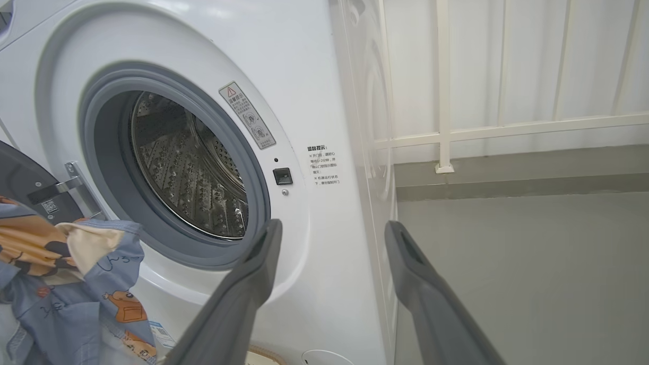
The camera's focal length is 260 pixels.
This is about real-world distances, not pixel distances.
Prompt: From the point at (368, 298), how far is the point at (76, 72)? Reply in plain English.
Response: The straight-line distance between the point at (368, 298) and the point at (76, 72) is 49.7 centimetres.

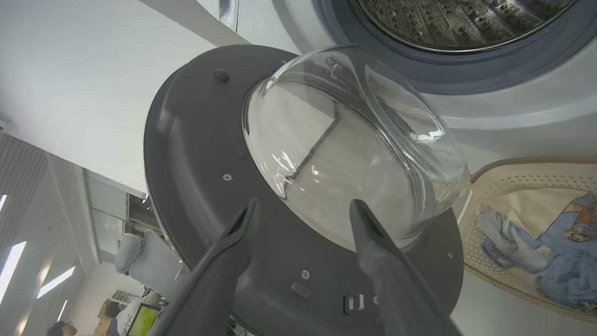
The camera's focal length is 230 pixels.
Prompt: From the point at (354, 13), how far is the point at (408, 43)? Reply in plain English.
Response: The straight-line distance between the point at (354, 13) and the point at (408, 43) is 9.9 centimetres.

